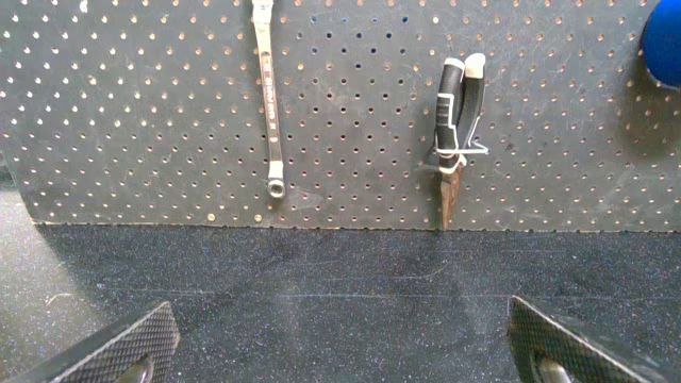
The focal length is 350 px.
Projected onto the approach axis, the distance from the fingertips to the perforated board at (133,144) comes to 0.248m.
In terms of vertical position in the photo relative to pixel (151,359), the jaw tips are further up.
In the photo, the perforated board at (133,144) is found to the left of the gripper.
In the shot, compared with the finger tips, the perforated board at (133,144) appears higher.
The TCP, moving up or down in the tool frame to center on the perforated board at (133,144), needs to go 0.037m down.
